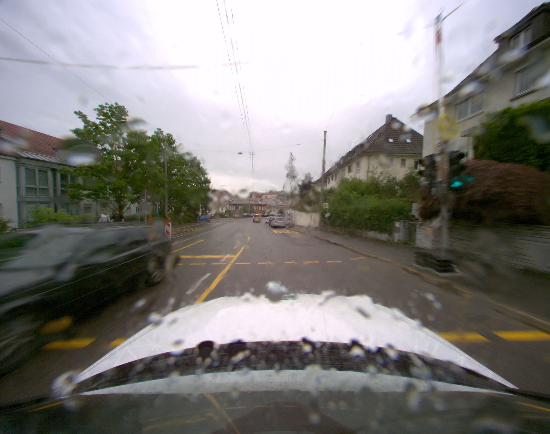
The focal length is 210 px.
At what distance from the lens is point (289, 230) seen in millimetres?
22173

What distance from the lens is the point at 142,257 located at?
4171 millimetres

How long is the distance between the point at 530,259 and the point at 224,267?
26.3ft

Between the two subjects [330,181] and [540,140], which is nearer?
[540,140]

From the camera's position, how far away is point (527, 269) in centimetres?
502

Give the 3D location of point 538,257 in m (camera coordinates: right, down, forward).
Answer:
(6.06, 0.96, 4.80)

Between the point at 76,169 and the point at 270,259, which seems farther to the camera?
the point at 76,169

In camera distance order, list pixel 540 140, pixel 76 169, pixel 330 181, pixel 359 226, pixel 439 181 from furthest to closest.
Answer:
pixel 330 181 > pixel 76 169 > pixel 359 226 > pixel 540 140 > pixel 439 181

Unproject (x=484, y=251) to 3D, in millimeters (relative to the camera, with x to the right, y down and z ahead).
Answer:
(6056, 1021, 6054)

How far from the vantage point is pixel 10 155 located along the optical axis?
50.4 feet

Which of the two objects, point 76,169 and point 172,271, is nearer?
point 172,271

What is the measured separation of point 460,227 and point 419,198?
1509 mm

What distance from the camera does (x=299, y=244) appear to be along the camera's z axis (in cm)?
1172

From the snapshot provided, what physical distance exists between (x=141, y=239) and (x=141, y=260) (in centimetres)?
62

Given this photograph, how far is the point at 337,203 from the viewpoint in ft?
56.6

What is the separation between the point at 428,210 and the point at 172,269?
8170mm

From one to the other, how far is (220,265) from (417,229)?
8.16m

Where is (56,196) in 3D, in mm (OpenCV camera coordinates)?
(-20182, -1740, 18665)

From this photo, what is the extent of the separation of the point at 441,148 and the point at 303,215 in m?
24.5

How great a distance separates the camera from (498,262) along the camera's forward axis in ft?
18.5

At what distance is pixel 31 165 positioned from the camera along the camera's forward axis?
1626cm

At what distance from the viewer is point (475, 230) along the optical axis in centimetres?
627

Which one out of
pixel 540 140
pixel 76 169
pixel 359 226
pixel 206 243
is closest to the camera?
pixel 540 140
